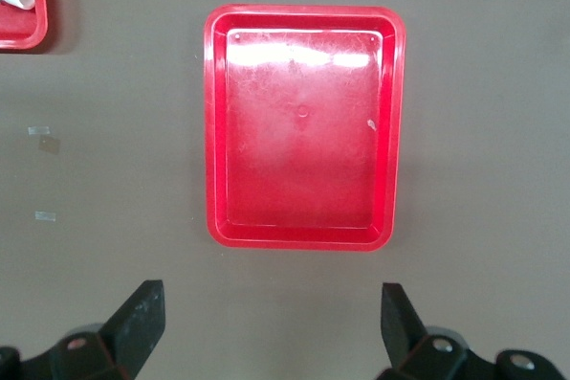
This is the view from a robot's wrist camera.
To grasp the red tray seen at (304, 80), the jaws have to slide right.
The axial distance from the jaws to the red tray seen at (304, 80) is 37.2 cm.
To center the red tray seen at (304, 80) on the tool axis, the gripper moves 1.8 cm right and 12.3 cm up.
